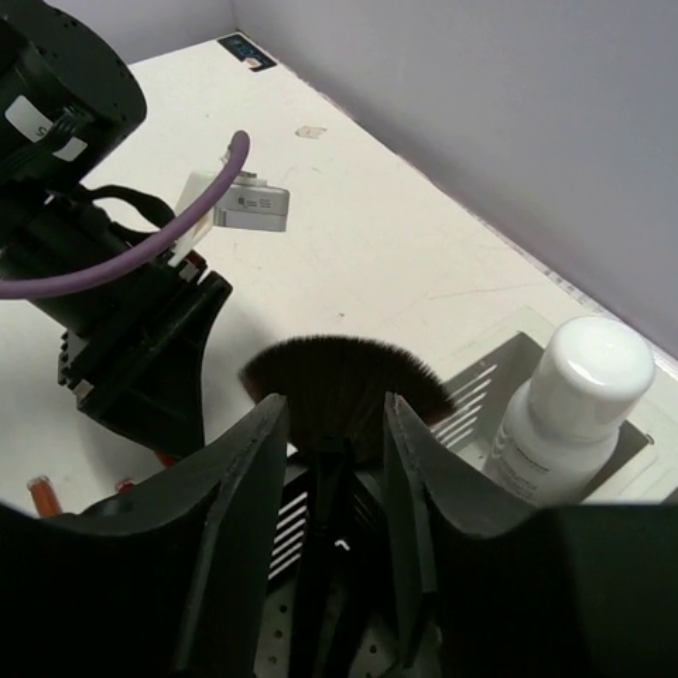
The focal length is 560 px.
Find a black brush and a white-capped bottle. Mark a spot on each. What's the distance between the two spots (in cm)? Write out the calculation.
Black brush: at (336, 380), depth ≈ 19.9 cm
White-capped bottle: at (560, 430), depth ≈ 20.3 cm
Difference in the image plane ≈ 8.4 cm
Depth difference = 20.3 − 19.9 = 0.4 cm
Distance = √(difference in the image plane² + depth difference²) = √(8.4² + 0.4²) = 8.4 cm
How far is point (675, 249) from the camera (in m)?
0.387
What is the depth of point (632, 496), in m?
0.216
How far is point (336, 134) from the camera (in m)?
0.600
